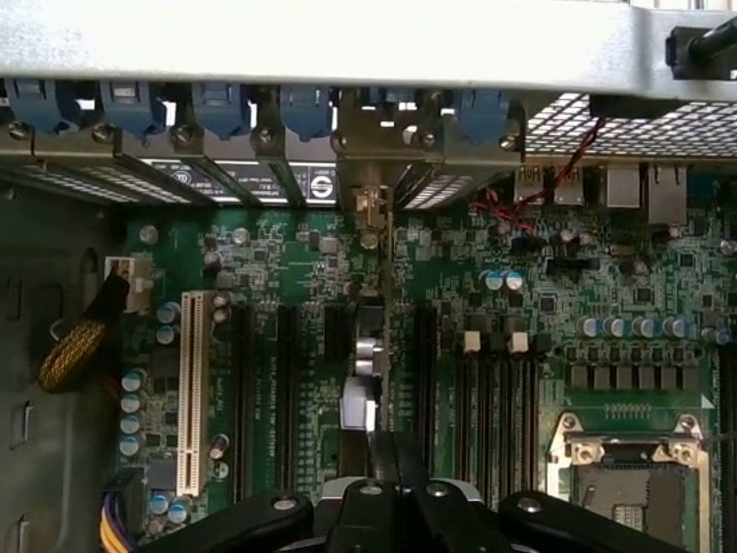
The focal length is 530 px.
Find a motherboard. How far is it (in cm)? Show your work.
Position in the image: (557, 351)
Opposite edges: (123, 349), (727, 366)
Span in the image = √((727 − 123)² + (366 − 349)²) = 604 px
Actual span ≈ 27.9 cm
Distance from the camera = focal length × actual span / span in the image = 530 × 27.9 / 604 = 24.5 cm
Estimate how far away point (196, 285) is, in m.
0.238
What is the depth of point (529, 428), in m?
0.235
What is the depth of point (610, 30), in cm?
9.2
